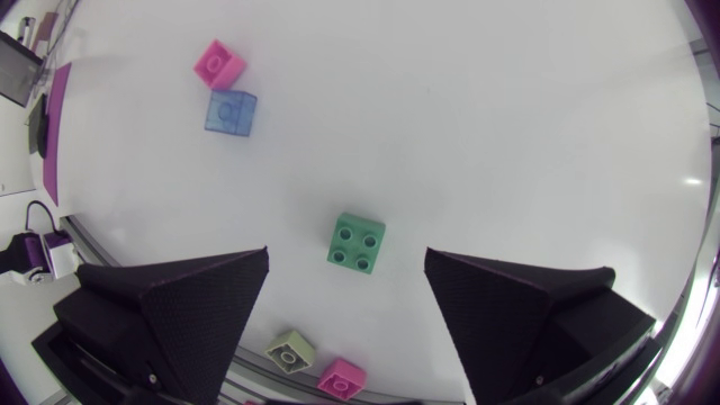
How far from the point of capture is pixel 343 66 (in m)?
0.167

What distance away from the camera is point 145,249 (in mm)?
226

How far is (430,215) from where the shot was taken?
17.1 cm

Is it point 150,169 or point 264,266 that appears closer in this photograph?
point 264,266

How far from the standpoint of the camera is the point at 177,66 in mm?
190

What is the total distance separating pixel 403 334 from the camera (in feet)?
0.606

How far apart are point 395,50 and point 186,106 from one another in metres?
0.187

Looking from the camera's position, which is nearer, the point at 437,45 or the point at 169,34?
the point at 437,45

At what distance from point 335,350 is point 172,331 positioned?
19.3 centimetres

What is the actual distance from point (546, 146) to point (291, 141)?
0.631 ft

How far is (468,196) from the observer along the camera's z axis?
165mm

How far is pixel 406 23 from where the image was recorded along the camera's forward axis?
15.5 centimetres

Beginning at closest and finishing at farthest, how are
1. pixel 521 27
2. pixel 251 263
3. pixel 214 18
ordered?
pixel 251 263, pixel 521 27, pixel 214 18

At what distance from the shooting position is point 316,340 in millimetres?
198

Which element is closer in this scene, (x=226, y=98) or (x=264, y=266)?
(x=264, y=266)

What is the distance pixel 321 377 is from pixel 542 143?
0.274 m

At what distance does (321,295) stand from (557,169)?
0.213 meters

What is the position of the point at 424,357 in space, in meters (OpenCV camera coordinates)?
(0.066, 0.148, 0.184)

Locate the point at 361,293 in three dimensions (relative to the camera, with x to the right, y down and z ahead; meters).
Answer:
(0.009, 0.080, 0.186)

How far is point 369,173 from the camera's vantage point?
174mm

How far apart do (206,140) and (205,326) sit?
7.05 inches

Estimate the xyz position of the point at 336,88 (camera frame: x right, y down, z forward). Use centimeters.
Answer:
(-0.9, -7.1, 17.0)

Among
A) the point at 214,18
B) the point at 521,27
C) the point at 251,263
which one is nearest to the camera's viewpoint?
the point at 251,263
